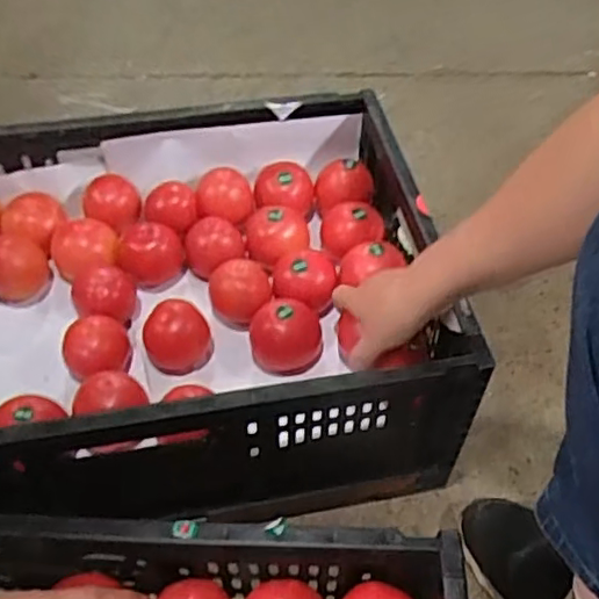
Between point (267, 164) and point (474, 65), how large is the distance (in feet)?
2.152

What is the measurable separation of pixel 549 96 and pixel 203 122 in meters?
0.735

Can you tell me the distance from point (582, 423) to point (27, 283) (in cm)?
59.0

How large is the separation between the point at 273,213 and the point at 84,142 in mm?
225

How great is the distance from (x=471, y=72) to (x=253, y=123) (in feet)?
2.163

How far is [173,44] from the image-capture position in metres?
1.383

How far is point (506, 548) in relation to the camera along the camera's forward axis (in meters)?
0.635

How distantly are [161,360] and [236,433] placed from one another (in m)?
0.146

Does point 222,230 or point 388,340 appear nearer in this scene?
point 388,340

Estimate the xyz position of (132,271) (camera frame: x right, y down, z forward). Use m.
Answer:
(-0.177, -0.027, 0.756)

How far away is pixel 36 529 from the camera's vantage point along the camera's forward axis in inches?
18.43

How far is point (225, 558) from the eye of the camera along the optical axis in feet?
1.567

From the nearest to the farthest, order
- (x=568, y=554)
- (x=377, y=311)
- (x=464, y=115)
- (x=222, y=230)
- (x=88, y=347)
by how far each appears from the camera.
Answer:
1. (x=568, y=554)
2. (x=377, y=311)
3. (x=88, y=347)
4. (x=222, y=230)
5. (x=464, y=115)

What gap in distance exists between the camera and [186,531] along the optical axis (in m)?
0.462

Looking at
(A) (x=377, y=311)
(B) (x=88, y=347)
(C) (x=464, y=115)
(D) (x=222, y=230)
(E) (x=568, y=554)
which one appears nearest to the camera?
(E) (x=568, y=554)

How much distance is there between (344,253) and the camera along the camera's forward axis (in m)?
0.766

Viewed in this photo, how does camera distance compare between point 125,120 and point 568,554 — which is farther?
point 125,120

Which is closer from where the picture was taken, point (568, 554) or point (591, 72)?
point (568, 554)

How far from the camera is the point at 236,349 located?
2.353ft

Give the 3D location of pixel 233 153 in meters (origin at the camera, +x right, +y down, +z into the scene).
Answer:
(-0.076, -0.165, 0.847)

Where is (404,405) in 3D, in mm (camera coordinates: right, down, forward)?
(92, 94, 602)

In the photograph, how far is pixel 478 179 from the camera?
3.882 feet

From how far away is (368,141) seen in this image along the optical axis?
2.784 feet
